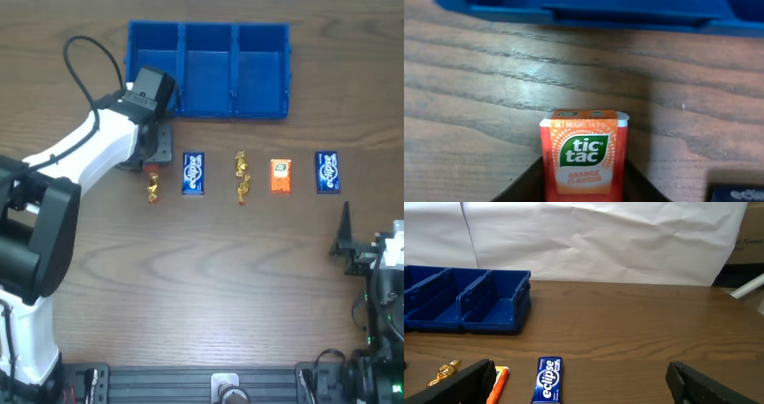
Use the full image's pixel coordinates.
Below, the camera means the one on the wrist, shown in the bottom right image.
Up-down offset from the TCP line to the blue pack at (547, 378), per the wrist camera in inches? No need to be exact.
6 down

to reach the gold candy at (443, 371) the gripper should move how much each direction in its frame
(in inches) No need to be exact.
8 left, then 6 down, then 5 forward

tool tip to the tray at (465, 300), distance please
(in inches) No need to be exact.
13

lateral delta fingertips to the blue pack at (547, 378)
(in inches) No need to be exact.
2 left

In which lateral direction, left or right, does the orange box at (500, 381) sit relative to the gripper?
left

